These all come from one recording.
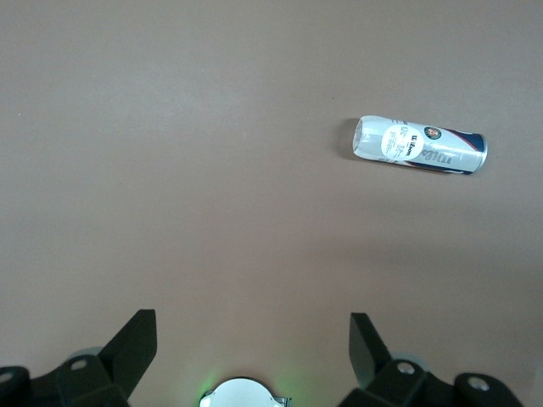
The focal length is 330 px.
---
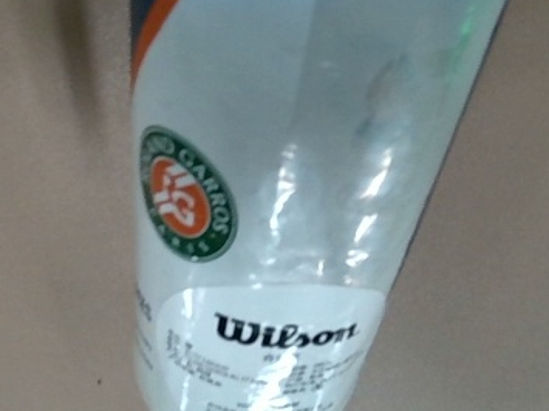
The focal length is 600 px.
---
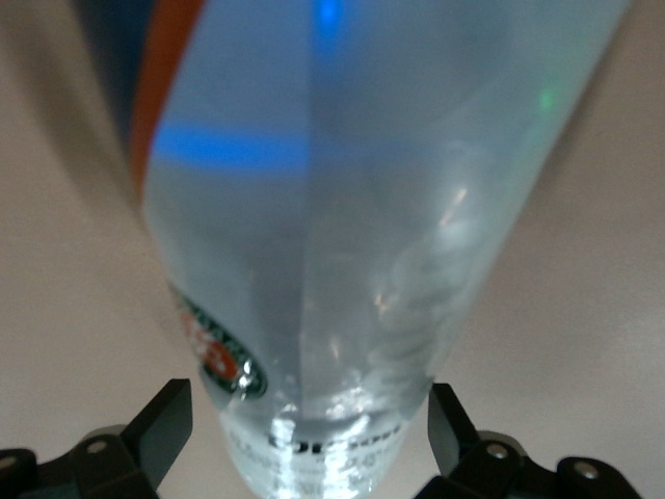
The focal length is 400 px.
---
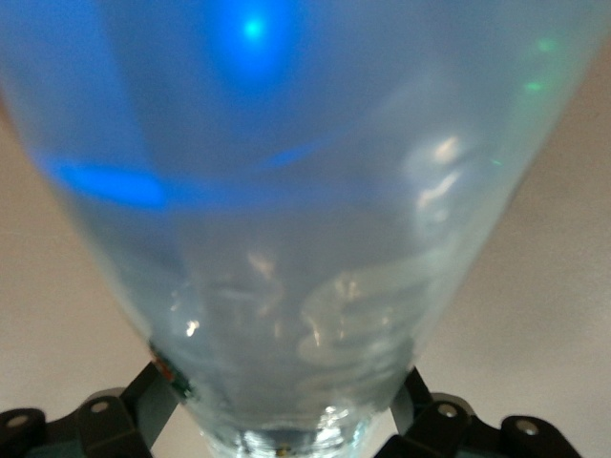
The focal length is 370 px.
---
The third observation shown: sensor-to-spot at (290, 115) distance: 4.0 in
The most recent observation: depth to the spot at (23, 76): 3.9 in
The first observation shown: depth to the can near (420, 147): 21.5 in
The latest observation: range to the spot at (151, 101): 4.1 in
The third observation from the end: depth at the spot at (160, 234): 5.2 in
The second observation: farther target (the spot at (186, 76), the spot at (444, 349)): the spot at (444, 349)
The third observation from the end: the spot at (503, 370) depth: 10.9 in
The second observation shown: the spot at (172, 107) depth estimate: 4.4 in
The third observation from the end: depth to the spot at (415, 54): 3.9 in
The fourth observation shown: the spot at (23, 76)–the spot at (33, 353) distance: 7.0 in
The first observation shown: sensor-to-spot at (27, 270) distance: 27.3 in
